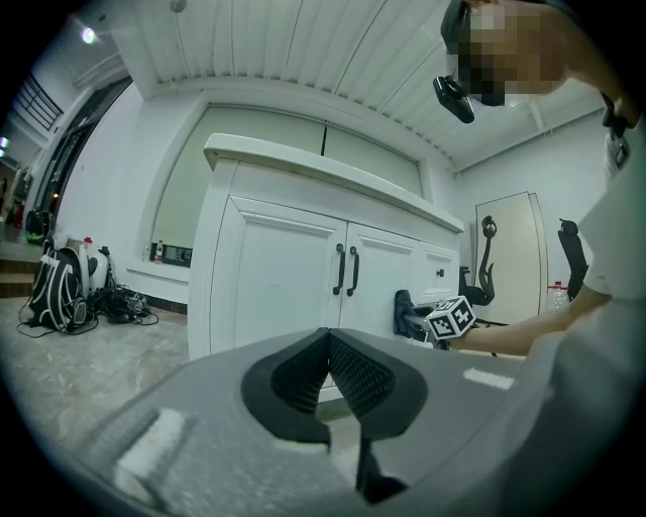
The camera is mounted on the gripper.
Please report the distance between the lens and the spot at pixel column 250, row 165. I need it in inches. ~11.6 inches.
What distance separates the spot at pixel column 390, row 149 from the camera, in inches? ~79.8 inches.
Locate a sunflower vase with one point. No sunflower vase in view.
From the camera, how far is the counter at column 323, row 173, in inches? ~13.0 inches.
